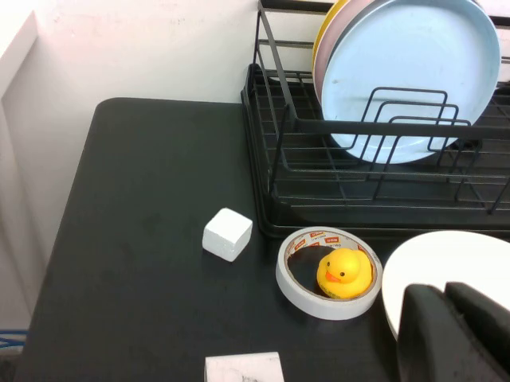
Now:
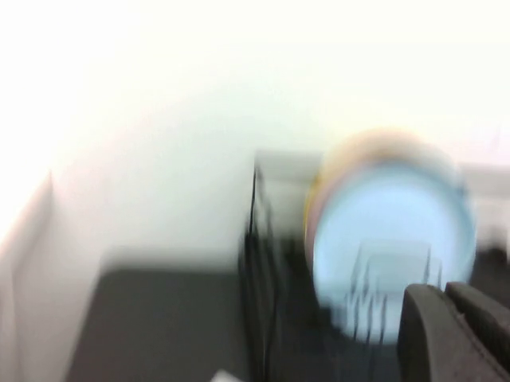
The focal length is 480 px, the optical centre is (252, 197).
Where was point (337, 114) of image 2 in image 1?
out of view
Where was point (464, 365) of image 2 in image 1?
on the gripper
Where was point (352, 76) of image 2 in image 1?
out of view
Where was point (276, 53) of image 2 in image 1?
out of view
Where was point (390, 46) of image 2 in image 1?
out of view
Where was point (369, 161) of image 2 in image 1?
out of view
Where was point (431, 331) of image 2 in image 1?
on the gripper
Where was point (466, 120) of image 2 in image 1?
out of view
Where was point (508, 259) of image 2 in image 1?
out of view
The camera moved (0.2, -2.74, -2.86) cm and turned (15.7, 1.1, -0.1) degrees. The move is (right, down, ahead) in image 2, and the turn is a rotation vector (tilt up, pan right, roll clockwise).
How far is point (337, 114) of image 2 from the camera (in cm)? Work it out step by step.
Match in image 1: out of view, so can't triangulate
Estimated depth ≈ 65.0 cm
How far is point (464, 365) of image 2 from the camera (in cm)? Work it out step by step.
Match in image 1: it moves with the camera, so can't triangulate
Estimated depth ≈ 7.8 cm
